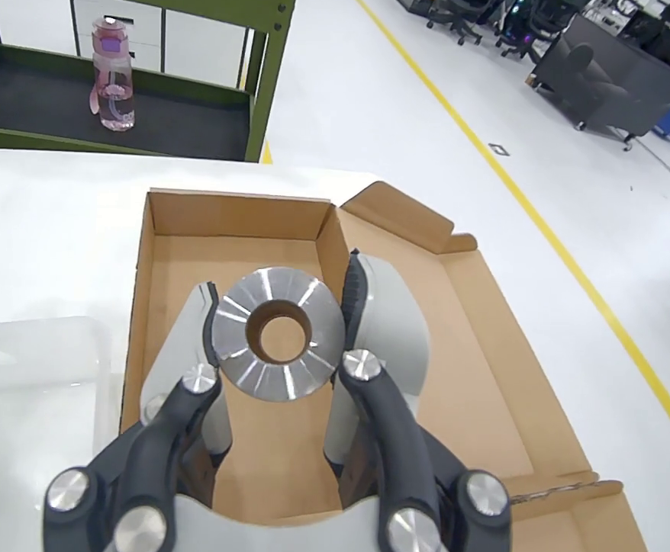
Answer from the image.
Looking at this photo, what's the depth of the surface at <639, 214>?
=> Roughly 2.52m
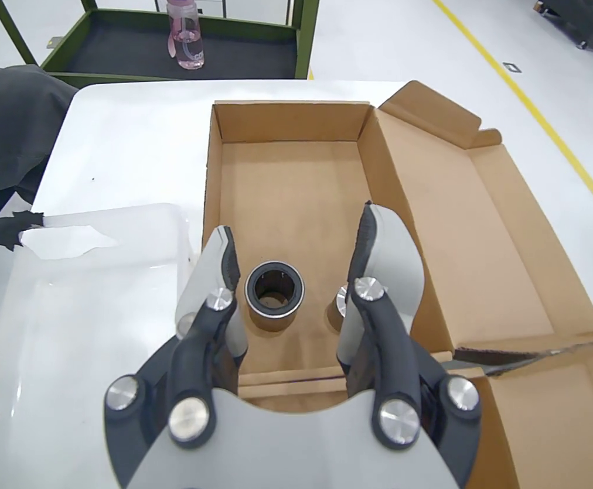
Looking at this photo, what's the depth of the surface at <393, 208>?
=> Roughly 0.33m
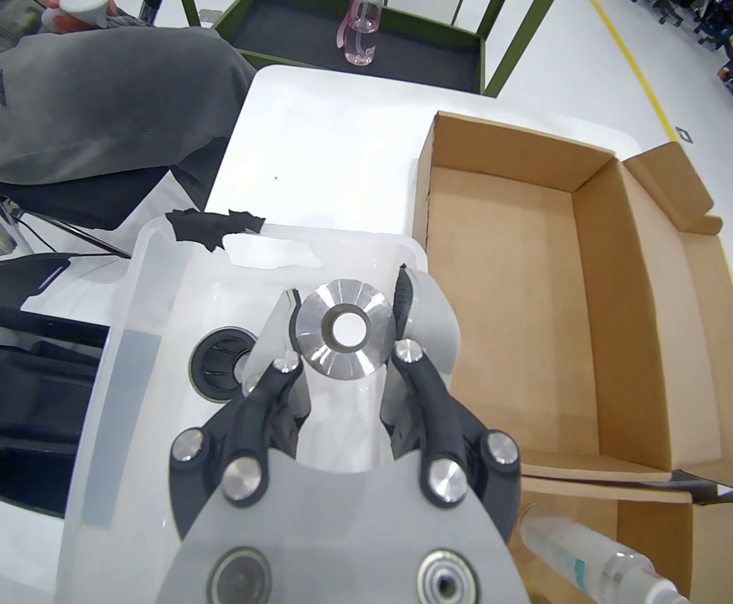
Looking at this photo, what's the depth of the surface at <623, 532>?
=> Roughly 0.22m
